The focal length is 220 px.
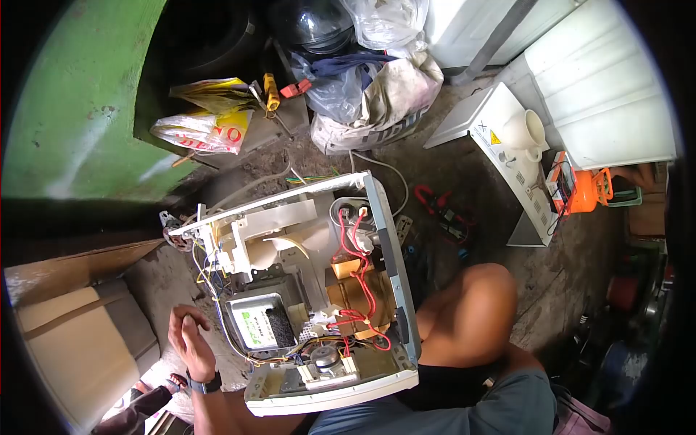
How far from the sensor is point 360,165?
2.234 feet

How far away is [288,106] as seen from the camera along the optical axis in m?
0.459

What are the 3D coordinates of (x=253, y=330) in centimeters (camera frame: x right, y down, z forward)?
(-9.8, 12.7, 20.8)

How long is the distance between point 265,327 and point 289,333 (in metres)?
0.028

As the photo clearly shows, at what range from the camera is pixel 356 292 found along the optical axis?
23.2 centimetres

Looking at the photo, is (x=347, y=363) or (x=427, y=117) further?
(x=427, y=117)

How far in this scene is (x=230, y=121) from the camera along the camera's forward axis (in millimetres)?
354

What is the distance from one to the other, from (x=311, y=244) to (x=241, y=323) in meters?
0.135

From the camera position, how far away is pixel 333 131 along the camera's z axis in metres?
0.516

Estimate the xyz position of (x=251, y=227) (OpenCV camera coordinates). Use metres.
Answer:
(-0.095, 0.014, 0.222)

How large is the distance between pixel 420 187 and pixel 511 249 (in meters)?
0.508

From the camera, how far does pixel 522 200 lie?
458 millimetres

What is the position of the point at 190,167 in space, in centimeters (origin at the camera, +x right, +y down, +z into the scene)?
(-39.7, -12.2, 48.0)

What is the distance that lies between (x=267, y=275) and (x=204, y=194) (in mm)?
605

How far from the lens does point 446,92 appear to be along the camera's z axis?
2.255 ft

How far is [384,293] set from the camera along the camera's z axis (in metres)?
0.235

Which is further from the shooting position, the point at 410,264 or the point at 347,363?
the point at 410,264

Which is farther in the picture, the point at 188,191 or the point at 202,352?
the point at 188,191

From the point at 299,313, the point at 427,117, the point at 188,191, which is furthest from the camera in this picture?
the point at 427,117

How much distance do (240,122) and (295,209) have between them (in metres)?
0.258

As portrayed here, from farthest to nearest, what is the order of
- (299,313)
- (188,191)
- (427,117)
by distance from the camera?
1. (427,117)
2. (188,191)
3. (299,313)

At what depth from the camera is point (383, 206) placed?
8.74 inches

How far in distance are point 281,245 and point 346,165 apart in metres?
0.460
